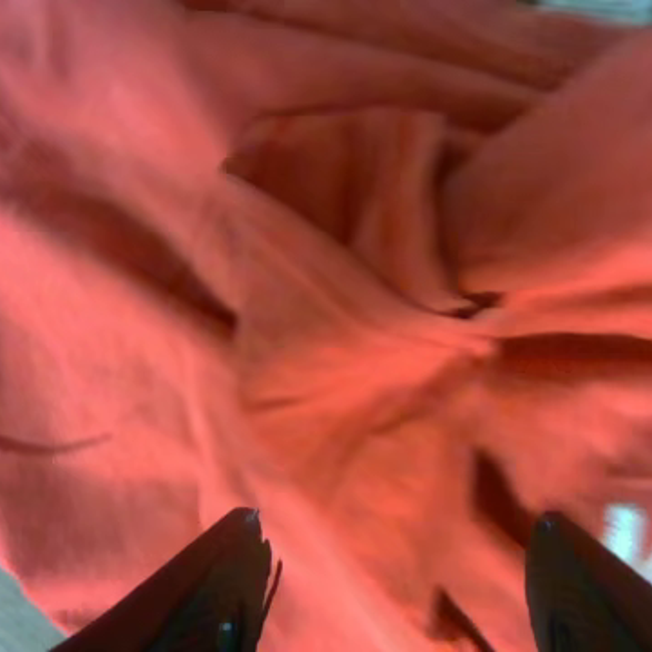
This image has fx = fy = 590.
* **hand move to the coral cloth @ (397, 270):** Right: 0.0 centimeters, then up: 2.1 centimeters, then forward: 7.0 centimeters.
